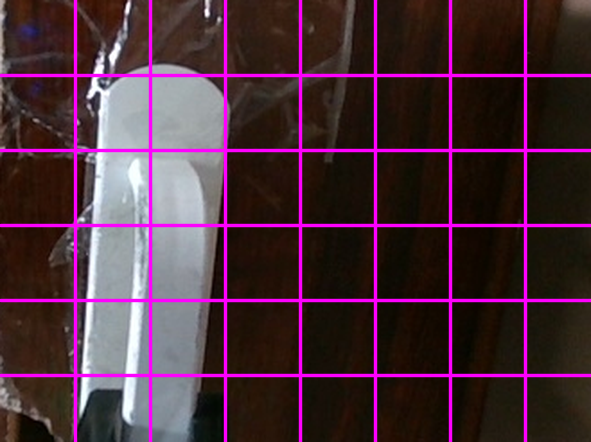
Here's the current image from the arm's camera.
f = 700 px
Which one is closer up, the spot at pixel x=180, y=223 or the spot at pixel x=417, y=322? The spot at pixel x=180, y=223
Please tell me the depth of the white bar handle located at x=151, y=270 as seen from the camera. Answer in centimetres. 13.0 centimetres
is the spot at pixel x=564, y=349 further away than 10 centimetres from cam Yes
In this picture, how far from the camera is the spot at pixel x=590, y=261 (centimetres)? 26.5 centimetres
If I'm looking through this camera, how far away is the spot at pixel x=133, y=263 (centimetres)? 14.6 centimetres
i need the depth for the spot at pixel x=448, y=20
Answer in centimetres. 26.3 centimetres
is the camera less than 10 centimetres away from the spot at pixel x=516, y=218 No
